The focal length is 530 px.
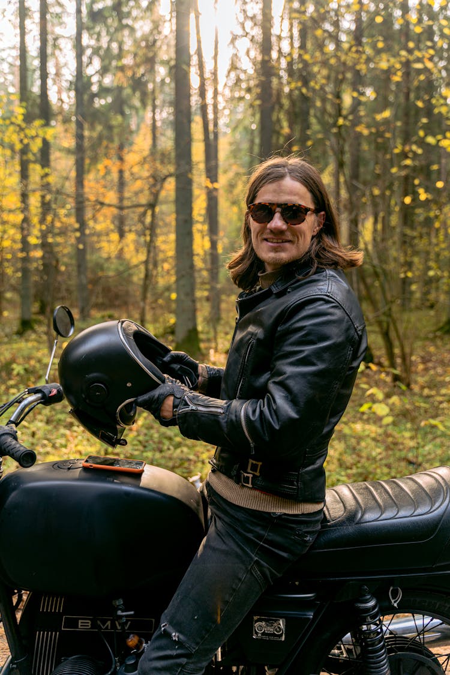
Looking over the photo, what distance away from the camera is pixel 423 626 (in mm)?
2135

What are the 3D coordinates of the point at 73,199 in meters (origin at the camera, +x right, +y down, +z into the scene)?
(-3.10, -2.83, 10.79)

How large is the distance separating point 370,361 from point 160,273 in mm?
5065

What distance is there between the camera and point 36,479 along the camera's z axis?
1953 millimetres

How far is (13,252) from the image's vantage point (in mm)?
14430

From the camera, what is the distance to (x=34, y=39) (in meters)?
16.2

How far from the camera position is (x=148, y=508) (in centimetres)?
196

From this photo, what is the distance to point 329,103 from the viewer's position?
30.6ft

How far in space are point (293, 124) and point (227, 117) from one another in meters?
2.27

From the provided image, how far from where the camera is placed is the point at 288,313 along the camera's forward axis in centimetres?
183

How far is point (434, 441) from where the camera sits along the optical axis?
637 centimetres

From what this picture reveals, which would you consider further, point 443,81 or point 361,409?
point 443,81

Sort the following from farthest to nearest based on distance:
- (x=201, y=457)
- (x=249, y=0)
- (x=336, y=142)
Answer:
(x=249, y=0), (x=336, y=142), (x=201, y=457)

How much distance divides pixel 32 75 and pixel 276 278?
70.1 ft

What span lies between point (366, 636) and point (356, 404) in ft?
22.2

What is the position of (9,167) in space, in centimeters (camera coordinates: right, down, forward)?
(-444, -350, 1088)

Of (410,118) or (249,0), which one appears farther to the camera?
(410,118)

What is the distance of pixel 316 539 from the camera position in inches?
76.5

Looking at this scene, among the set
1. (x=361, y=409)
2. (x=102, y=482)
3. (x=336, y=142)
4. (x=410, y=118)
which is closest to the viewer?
(x=102, y=482)

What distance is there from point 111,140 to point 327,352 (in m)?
18.5

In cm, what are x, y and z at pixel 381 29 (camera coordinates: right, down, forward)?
(388, -764, 1308)

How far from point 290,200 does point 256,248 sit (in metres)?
0.23
